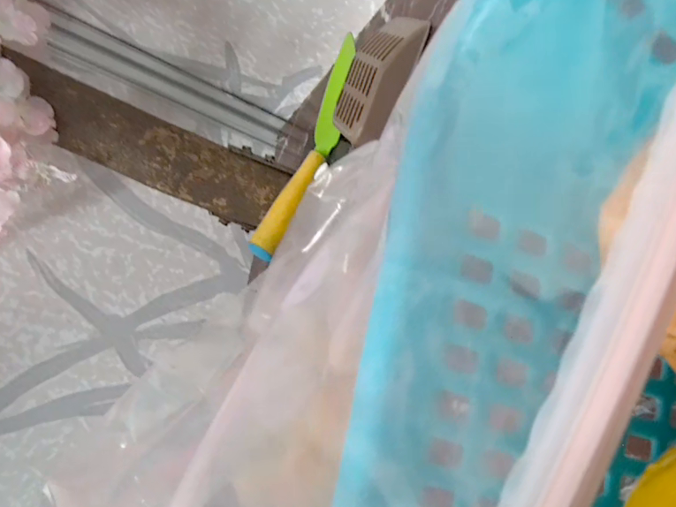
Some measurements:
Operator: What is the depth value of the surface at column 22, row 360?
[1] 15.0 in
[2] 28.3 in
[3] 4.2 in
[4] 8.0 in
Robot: 2
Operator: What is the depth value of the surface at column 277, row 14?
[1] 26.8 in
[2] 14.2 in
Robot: 1
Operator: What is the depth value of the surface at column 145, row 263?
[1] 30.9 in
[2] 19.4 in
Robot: 1
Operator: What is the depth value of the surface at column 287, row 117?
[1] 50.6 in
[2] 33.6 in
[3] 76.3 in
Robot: 2
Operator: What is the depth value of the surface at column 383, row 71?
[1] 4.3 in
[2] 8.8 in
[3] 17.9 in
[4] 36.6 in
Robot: 3
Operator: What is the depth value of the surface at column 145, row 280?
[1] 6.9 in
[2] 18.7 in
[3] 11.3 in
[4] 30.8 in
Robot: 4
